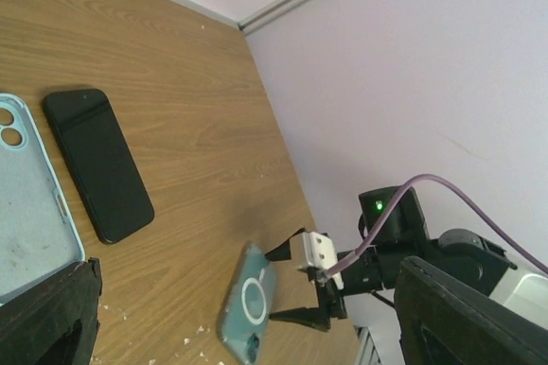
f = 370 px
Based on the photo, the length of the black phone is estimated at 15 centimetres.
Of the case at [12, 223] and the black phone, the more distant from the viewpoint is the black phone.
